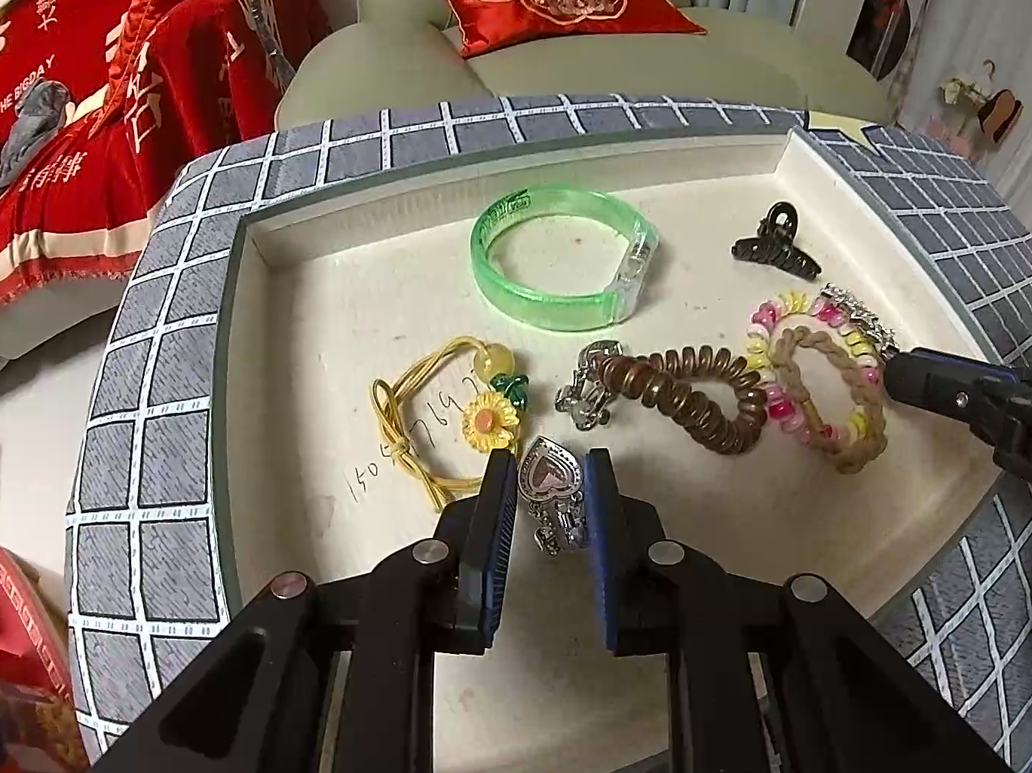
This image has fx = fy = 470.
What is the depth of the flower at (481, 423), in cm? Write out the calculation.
Real span: about 1.8 cm
Opposite edges: (462, 428), (517, 414)
Span in pixels = sqrt((517 - 462)^2 + (428 - 414)^2) = 57 px
Distance from the camera = focal length * real span / span in pixels = 470 * 1.8 / 57 = 14.8 cm
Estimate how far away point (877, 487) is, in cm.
13.7
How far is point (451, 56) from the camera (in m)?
0.55
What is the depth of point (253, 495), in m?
0.11
